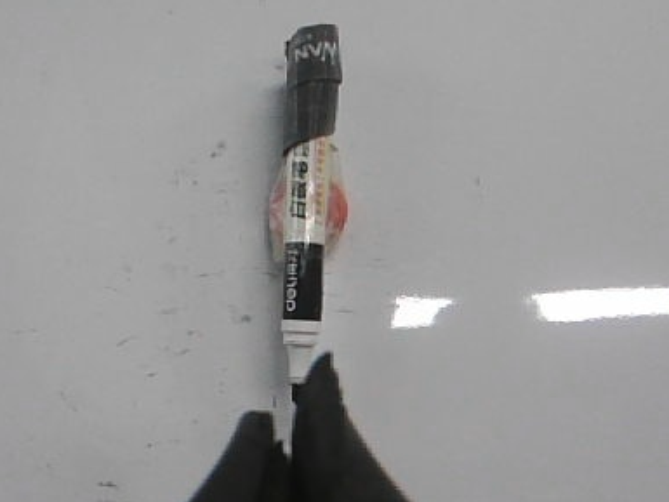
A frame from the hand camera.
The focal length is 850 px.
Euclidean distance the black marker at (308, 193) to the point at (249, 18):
0.086 m
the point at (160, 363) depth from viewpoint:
0.327 m
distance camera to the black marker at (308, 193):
0.309 m
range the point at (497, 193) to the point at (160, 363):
0.147 m
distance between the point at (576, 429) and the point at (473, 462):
0.040 m
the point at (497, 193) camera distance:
0.335 m
